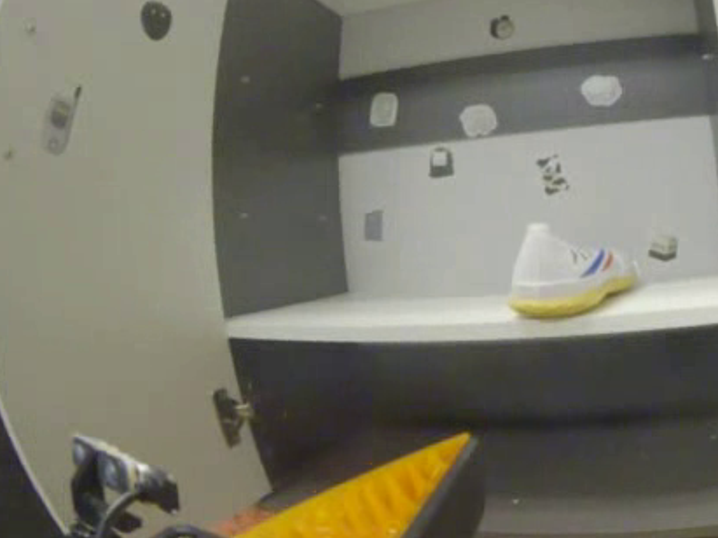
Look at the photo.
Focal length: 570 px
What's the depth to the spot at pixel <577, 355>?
0.640 m
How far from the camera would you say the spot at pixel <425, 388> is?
0.735 m
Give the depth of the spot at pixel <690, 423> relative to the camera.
0.496 m
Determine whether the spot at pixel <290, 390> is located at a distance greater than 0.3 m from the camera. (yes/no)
yes
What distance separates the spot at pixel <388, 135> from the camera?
0.744 m
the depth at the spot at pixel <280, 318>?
0.538 m
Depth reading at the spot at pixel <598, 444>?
0.510 m
